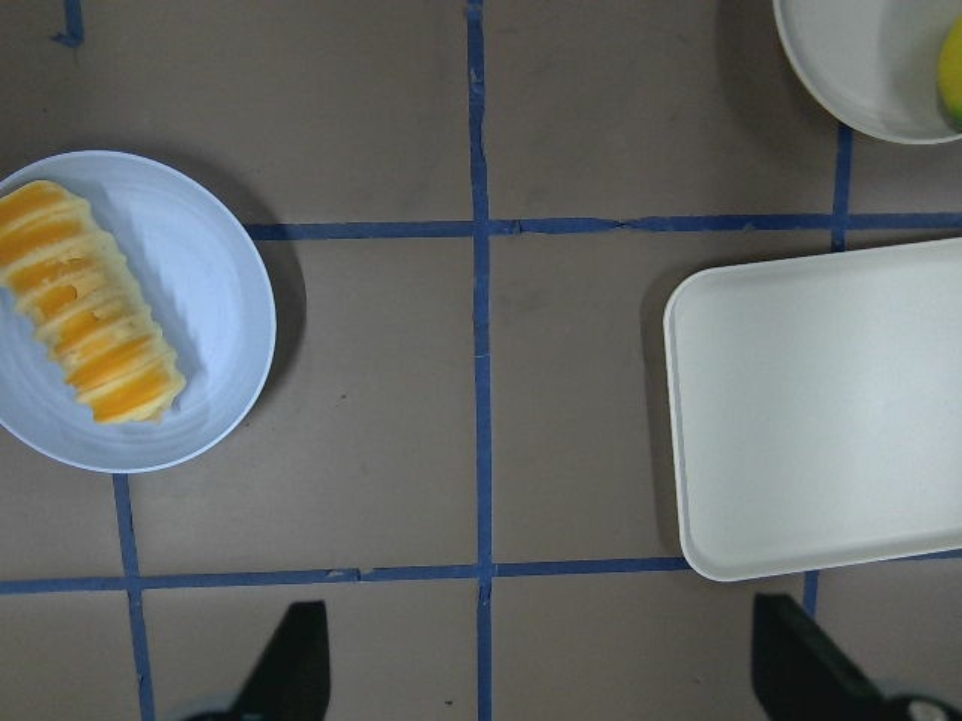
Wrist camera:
Move the end effector until it points at the tray @ column 816, row 367 — how far in each direction, sideways and vertical? Roughly is fine. Say it as you would aloud.
=> eight inches to the right, then one inch up
How far does the TCP still need to travel forward to reach the level of the tray @ column 816, row 367? Roughly is fine. Say it as you would aloud.
=> thirteen inches
